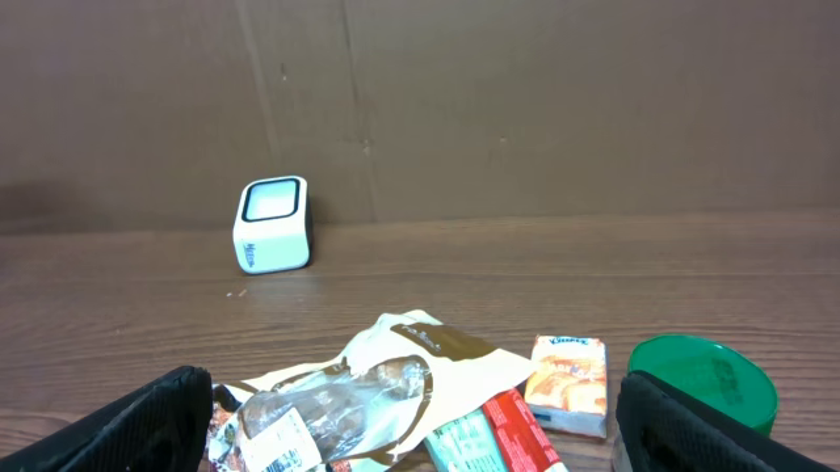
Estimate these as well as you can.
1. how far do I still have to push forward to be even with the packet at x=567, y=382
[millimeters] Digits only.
155
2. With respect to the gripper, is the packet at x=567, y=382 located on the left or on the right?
right
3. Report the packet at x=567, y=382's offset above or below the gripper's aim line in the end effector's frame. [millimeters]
down: 145
